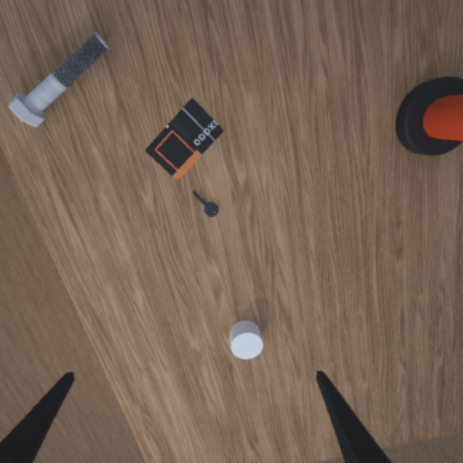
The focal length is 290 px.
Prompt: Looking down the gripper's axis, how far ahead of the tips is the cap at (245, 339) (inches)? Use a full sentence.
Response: The forward distance from the fingertips along the approach axis to the cap at (245, 339) is 9.8 in.

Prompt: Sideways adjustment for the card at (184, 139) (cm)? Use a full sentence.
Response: With respect to the gripper tips, the lateral displacement of the card at (184, 139) is 3.1 cm left.

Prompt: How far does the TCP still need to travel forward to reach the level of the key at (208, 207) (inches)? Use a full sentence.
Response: Along the gripper's pointing direction, the key at (208, 207) lies ahead of the fingertips by 10.6 in.

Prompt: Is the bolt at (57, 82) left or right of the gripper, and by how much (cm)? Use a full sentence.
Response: I need to move sideways to line up with the bolt at (57, 82), and the move is 16.0 cm left.

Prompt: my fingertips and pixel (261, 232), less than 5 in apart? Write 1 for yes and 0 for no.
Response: 0

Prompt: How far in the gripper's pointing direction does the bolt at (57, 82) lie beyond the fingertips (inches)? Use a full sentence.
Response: Counting only the direction the gripper points, the bolt at (57, 82) is ahead of the jaw tips by 9.5 in.

